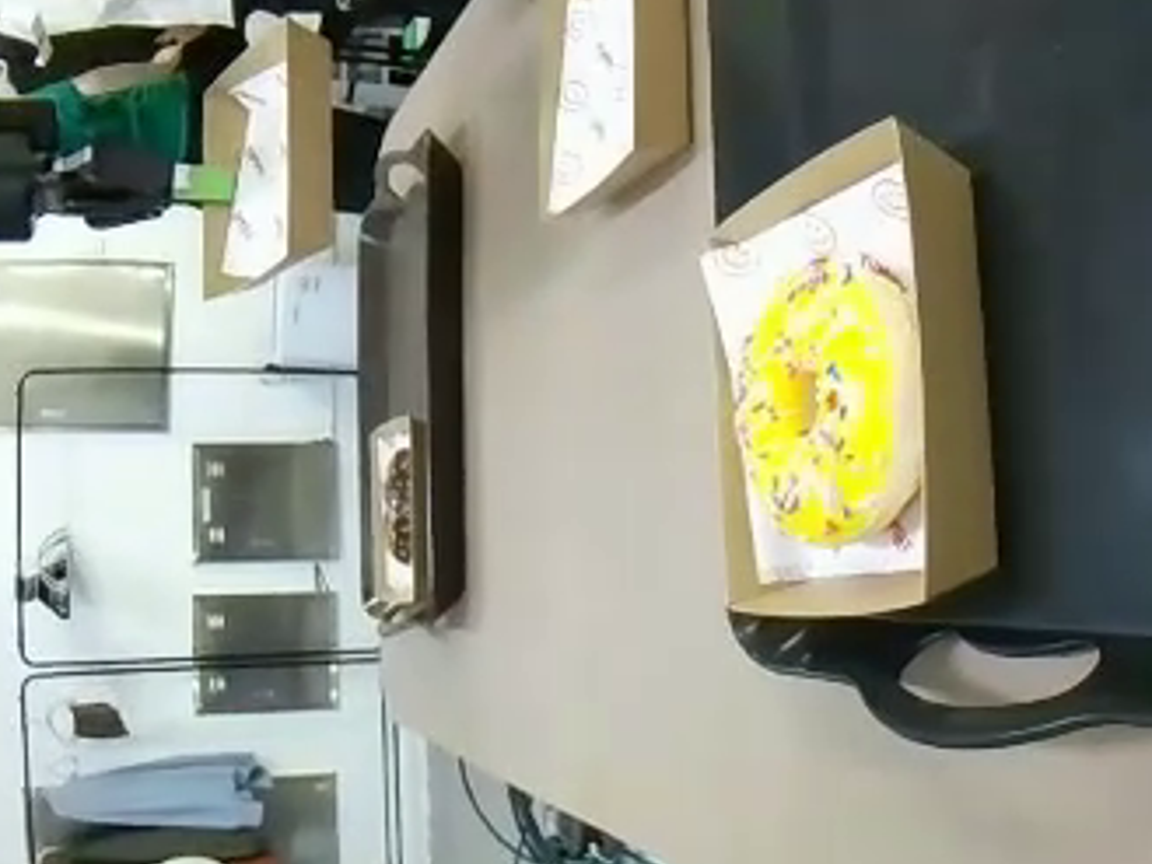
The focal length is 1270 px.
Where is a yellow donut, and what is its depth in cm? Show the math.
Position in the image: (835, 362)
Endpoints: (829, 260), (829, 543)
Span in pixels = 543 - 260 = 283 px
True span: about 9.4 cm
Distance = focal length * true span / span in pixels = 1270 * 9.4 / 283 = 42.2 cm
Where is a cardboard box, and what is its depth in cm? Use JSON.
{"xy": [281, 204], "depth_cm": 66.0}
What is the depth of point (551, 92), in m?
0.701
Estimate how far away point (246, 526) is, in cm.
438.2
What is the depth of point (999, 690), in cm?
37.1
